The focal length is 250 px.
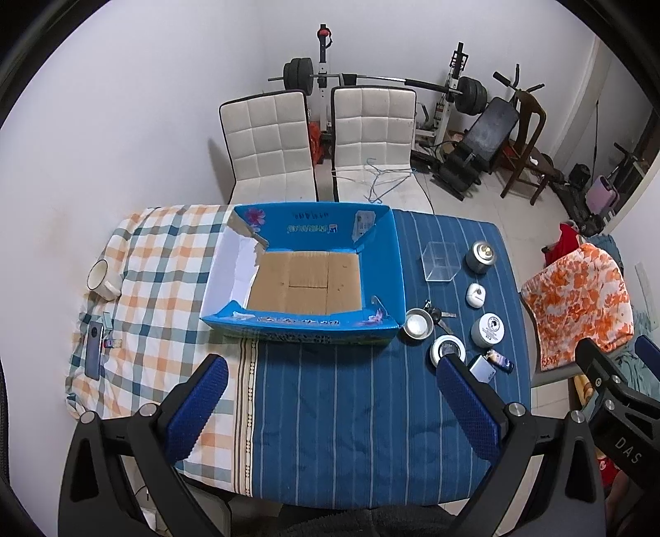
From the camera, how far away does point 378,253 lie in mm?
490

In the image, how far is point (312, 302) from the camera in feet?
1.662

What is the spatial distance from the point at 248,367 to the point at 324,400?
0.517 feet

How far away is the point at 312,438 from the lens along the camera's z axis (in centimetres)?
38.6

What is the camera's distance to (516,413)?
0.198ft

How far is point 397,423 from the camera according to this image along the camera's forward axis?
0.395 metres

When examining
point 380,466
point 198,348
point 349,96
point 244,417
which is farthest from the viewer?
point 349,96

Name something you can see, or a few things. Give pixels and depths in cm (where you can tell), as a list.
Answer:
- white mug (101, 281)
- big blue box (305, 326): 37.4 cm
- checked cloth (165, 264): 55.5 cm
- dark phone (94, 351)

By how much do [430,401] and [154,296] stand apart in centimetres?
66.3

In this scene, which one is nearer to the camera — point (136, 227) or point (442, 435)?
point (442, 435)

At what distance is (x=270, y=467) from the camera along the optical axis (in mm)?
356

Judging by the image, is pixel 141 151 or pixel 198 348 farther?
pixel 141 151

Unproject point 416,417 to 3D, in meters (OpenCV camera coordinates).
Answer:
(0.155, 0.250, 0.398)

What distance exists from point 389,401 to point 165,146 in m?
1.116

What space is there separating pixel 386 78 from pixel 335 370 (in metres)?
1.956

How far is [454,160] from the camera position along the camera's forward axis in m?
1.503

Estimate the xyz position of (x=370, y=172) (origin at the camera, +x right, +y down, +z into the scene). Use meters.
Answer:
(0.186, -0.522, 1.139)

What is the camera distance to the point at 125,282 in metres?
0.524
